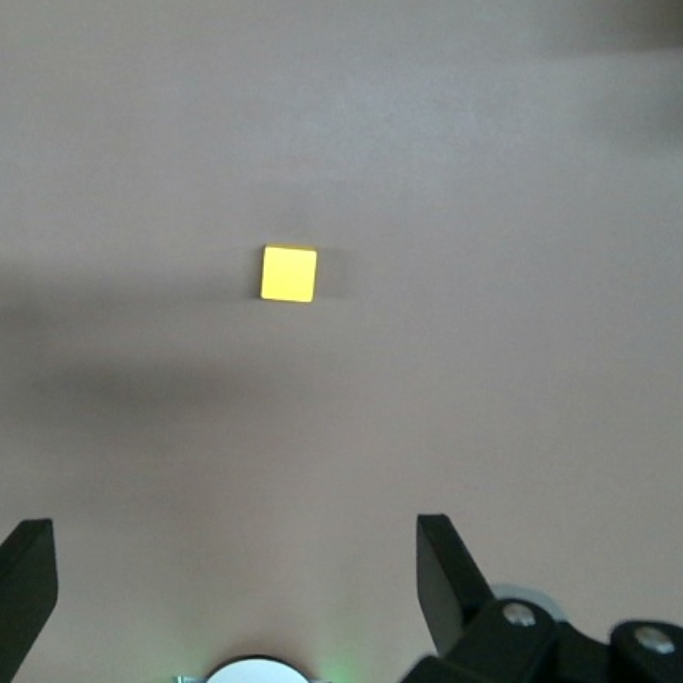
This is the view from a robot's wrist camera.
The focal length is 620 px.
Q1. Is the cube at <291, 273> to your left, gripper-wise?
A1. Nope.

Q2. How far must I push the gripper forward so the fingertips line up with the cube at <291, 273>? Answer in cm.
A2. About 42.3 cm.

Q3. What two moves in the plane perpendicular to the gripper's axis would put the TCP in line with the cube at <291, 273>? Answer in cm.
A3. 2.8 cm to the right, 4.0 cm up.

